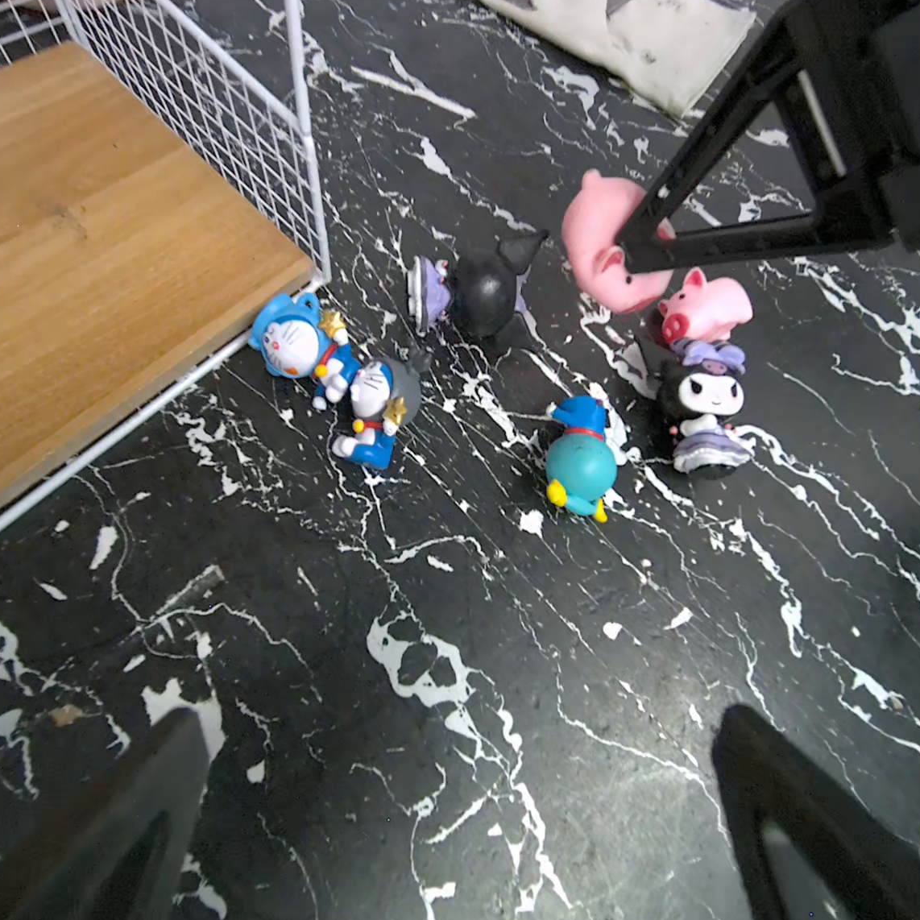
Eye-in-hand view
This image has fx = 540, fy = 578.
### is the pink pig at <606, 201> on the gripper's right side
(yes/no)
Yes

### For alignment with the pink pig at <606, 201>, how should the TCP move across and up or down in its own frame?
Right 50 mm; up 69 mm

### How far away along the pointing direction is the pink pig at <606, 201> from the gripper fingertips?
~140 mm

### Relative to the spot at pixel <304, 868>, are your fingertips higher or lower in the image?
Higher

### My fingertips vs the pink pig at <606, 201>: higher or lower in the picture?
Lower

